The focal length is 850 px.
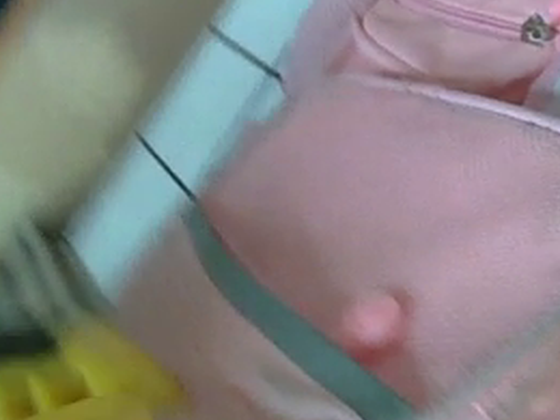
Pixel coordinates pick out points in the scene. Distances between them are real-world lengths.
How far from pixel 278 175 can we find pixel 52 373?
114mm

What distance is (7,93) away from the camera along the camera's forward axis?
0.685 m

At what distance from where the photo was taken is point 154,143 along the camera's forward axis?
65.2cm

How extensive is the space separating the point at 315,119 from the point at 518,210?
4.86 inches

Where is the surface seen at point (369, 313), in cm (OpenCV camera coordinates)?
(2.3, 2.5, 21.5)

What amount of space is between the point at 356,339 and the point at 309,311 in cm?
2.1

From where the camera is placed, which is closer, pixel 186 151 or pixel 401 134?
pixel 401 134

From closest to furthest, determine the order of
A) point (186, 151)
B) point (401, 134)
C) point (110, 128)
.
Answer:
point (401, 134)
point (186, 151)
point (110, 128)

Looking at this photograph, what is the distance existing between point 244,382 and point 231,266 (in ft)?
0.173

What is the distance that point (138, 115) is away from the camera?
2.271 feet

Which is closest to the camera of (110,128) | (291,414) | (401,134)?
(291,414)

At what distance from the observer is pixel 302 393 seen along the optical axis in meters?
0.205

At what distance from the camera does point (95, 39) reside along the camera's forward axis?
0.694 m

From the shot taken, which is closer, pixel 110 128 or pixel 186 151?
pixel 186 151

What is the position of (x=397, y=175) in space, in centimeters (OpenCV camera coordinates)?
(3.7, -1.1, 26.2)

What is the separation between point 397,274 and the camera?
224mm

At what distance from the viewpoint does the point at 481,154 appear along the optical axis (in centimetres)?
24.5

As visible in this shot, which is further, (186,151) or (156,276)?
(186,151)

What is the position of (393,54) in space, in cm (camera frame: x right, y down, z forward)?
(4.9, -6.8, 36.4)

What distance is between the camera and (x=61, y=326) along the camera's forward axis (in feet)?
0.787

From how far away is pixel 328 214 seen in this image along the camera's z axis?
264 mm

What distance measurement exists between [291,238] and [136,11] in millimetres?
479

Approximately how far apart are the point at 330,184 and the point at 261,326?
64 mm
